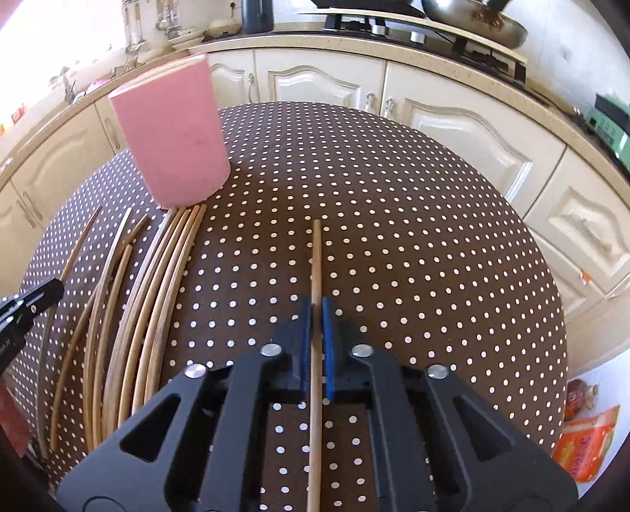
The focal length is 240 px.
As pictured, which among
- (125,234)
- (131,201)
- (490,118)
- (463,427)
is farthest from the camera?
(490,118)

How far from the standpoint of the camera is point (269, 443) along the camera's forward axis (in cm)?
8.6

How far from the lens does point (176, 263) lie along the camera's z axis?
14.3cm

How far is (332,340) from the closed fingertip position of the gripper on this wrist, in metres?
0.044

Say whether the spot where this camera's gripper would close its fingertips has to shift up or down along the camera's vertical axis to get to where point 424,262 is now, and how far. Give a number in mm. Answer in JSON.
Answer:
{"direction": "up", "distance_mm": 23}

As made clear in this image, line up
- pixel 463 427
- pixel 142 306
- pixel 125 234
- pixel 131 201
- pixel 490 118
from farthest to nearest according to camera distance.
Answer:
pixel 490 118, pixel 131 201, pixel 125 234, pixel 142 306, pixel 463 427

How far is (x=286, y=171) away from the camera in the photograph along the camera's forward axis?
0.208 meters

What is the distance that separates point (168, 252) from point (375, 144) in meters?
0.220

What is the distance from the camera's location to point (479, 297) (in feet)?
0.434

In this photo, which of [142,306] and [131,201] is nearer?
[142,306]

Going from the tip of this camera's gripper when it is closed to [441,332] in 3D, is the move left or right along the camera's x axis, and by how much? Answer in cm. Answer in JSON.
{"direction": "right", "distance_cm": 7.1}

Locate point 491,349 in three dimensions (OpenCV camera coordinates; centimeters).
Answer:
(10.7, 6.6, 11.0)

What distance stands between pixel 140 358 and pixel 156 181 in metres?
0.131

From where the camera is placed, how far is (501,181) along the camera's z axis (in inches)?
15.62

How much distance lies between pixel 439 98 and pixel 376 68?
146mm

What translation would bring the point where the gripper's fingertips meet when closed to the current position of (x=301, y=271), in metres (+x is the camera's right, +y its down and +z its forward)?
(-0.010, -0.019, 0.017)

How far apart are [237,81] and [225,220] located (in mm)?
751

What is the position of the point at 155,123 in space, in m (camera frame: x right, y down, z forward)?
(-0.106, -0.078, 0.120)

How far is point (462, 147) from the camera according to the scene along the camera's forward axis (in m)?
0.415

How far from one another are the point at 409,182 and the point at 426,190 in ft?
0.056

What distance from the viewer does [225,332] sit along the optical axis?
12.1 cm

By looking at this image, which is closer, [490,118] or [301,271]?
[301,271]

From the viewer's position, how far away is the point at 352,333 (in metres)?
0.091

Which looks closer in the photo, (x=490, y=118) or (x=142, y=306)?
(x=142, y=306)

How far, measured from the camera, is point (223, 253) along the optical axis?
0.154 m

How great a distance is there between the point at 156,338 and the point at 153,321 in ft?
0.040

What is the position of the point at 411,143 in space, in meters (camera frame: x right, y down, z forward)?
(0.108, -0.111, 0.245)
